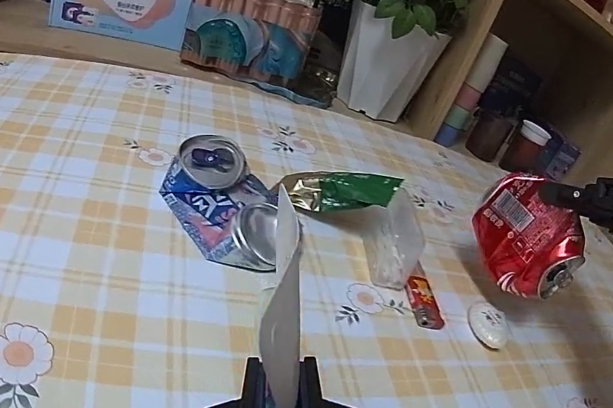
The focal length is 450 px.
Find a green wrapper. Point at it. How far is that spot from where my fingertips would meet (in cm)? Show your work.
Where the fingertips would meet: at (277, 370), depth ≈ 13.1 cm
Green wrapper: at (347, 193), depth ≈ 35.6 cm
Ahead = object depth − fingertip depth = 35.6 − 13.1 = 22.5 cm
Right of the fingertips ≈ 5.6 cm
Down from the fingertips ≈ -8.5 cm
Total distance = √(ahead² + right² + down²) = √(22.5² + 5.6² + (-8.5)²) = 24.7 cm
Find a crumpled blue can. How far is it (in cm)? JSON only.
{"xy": [217, 209], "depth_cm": 33.2}
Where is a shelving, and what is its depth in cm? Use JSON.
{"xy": [592, 14], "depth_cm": 53.3}
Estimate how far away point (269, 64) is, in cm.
65.4
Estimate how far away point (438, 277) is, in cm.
38.3
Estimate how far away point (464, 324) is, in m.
0.346
